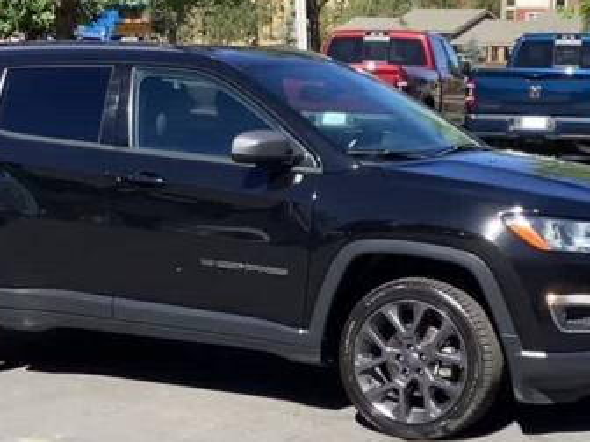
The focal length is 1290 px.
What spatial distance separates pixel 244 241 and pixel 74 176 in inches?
39.6

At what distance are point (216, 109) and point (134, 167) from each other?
486 mm

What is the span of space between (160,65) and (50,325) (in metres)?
1.43

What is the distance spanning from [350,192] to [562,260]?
98cm

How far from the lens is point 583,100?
15633mm

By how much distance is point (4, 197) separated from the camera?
21.5ft

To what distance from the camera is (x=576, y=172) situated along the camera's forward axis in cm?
612

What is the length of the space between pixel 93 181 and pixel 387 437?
1.89 m

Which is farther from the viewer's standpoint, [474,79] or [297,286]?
[474,79]

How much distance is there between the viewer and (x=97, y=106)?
21.2 feet

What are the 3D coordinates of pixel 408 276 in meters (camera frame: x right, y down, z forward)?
(0.51, 0.25, 5.82)

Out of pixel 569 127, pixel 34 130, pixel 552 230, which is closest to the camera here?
pixel 552 230

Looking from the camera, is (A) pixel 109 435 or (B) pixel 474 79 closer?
(A) pixel 109 435

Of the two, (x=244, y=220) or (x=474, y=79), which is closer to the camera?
(x=244, y=220)

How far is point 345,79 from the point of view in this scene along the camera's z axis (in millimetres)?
6753

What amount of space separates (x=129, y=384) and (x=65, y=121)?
1.40 meters

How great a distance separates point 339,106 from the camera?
6.41 metres

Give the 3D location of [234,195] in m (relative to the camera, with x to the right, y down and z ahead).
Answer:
(-0.28, -0.12, 5.94)

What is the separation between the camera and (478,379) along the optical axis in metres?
5.56

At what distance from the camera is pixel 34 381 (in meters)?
6.76

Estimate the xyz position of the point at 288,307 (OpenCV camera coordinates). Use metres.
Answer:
(-0.03, 0.40, 5.87)

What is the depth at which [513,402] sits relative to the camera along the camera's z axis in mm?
6411

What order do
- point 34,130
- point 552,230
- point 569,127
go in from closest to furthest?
point 552,230 < point 34,130 < point 569,127
